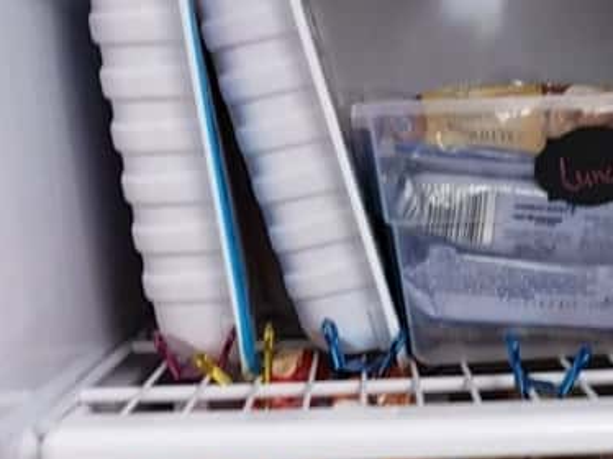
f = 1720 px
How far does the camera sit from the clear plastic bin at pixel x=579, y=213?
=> Approximately 785 mm.
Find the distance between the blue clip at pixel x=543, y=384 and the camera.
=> That's 769 mm.
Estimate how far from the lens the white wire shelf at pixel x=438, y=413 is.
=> Depth: 706 mm.
